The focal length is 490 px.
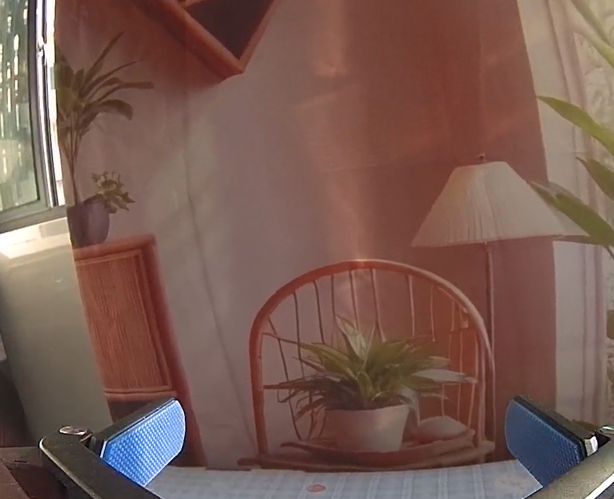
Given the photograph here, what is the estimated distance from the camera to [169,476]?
77.3 cm

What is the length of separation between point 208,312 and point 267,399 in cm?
18.1

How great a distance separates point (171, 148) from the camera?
81.2cm

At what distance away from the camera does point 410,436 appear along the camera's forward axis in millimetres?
788

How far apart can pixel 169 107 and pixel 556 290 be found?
0.703 metres

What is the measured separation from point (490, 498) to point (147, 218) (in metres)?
0.695

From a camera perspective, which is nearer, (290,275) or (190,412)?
(290,275)

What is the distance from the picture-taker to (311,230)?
2.550ft

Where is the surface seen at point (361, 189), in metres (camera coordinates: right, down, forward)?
(0.082, -0.092, 0.753)

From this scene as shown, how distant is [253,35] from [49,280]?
98.3 cm

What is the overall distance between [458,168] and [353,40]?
257 mm

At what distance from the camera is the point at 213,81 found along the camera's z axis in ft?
2.573

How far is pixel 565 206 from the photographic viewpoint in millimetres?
690

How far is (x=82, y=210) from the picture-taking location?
86.1 cm

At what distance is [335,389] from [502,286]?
1.046 ft

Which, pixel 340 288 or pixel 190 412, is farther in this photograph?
pixel 190 412

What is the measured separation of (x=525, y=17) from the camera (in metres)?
0.664

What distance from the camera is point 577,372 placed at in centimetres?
72.1

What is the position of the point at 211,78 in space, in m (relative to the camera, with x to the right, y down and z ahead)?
(-0.161, -0.284, 0.784)

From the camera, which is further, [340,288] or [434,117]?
[340,288]

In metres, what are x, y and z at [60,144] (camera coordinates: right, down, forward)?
(-0.474, -0.206, 0.860)
